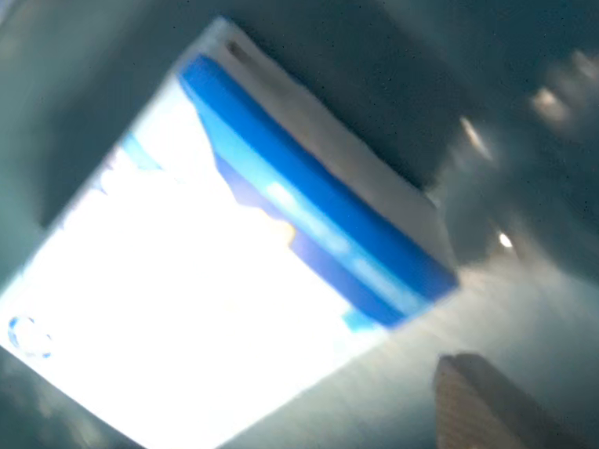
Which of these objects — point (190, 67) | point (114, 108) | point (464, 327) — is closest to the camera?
point (190, 67)

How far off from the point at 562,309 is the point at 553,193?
0.03 m

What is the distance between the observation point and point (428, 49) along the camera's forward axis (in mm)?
100

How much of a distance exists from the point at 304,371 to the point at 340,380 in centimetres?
3.2

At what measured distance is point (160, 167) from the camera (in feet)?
0.30

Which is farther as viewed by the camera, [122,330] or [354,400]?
[354,400]

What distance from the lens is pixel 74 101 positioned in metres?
0.11

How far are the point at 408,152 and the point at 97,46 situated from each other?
66 millimetres

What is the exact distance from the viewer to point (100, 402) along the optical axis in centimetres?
12.2

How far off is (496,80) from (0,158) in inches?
4.22

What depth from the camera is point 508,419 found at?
0.10 metres

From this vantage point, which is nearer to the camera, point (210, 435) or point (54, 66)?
point (54, 66)

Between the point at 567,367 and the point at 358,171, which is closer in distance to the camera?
the point at 358,171

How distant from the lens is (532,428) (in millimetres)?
93

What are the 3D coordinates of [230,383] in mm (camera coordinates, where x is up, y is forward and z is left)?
(-30, 116, 16)

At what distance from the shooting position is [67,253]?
101mm

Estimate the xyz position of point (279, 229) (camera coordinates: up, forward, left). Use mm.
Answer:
(0, 96, 4)

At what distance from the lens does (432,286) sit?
0.343 ft

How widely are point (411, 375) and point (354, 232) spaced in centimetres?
5.3

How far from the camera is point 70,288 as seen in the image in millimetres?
106

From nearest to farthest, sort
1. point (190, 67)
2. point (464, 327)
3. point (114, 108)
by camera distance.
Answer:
point (190, 67), point (114, 108), point (464, 327)

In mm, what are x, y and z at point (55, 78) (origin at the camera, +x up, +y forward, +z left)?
(29, 104, 53)
